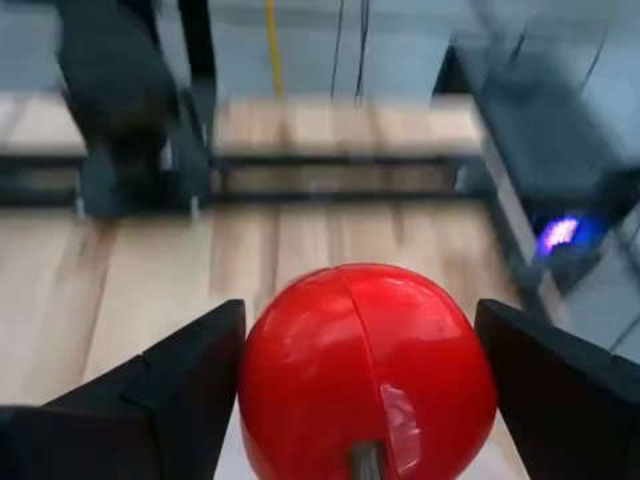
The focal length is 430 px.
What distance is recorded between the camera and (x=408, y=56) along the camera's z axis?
1941 millimetres

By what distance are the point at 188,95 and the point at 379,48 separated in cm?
172.1

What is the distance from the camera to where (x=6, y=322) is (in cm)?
36.8

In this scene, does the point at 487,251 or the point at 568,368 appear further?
the point at 487,251

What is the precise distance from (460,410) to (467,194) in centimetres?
41.9

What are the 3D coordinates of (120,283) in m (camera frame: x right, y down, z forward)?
(-0.181, 0.039, 0.395)

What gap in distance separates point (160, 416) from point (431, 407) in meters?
0.049

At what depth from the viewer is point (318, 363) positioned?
0.082 meters

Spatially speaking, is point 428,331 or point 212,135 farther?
point 212,135

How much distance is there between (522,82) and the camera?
36.20 inches

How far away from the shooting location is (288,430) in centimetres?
8.3

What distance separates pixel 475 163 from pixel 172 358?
478 mm

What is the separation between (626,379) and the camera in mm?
65

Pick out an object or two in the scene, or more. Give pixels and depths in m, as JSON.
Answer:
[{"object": "ball", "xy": [366, 370], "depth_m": 0.081}]

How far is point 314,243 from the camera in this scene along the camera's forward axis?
0.433m

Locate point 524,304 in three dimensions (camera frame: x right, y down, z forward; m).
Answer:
(0.192, 0.061, 0.401)

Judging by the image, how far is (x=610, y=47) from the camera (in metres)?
2.102
